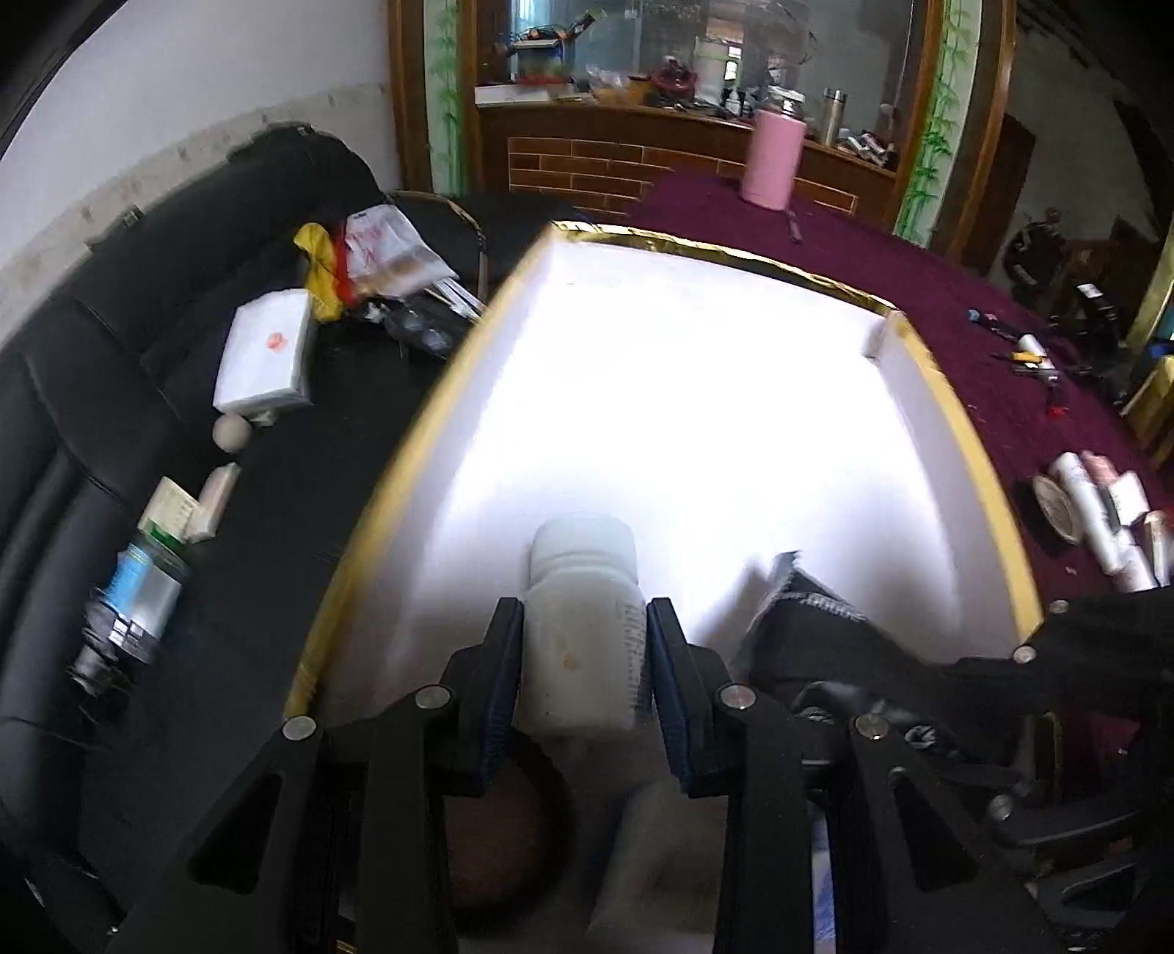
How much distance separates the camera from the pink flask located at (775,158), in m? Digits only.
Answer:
0.422
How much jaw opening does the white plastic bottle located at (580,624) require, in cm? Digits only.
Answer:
3.1
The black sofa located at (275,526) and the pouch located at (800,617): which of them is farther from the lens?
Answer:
black sofa
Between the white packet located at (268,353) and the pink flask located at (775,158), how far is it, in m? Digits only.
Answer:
0.837
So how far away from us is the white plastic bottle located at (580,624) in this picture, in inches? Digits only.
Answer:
4.2
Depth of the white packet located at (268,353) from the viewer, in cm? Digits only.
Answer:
61.6
